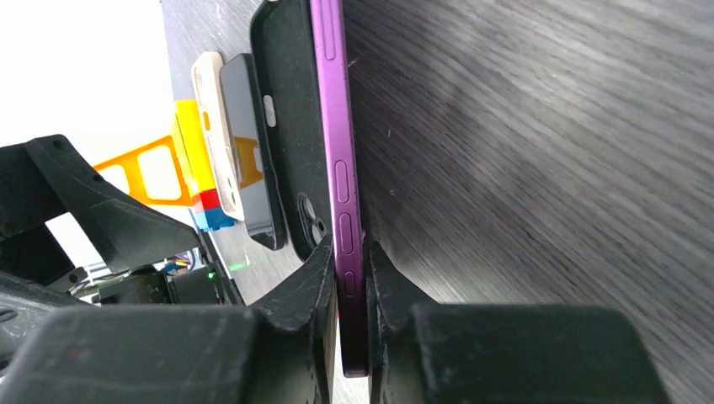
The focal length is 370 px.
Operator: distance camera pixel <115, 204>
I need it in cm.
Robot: That's 23.0 cm.
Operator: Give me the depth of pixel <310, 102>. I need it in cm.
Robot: That's 18.7 cm.
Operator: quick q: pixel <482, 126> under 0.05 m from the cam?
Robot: No.
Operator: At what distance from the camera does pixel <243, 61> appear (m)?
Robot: I'd say 0.245 m.
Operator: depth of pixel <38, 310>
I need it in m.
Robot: 0.151 m from the camera.
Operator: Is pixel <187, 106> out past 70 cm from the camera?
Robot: No.
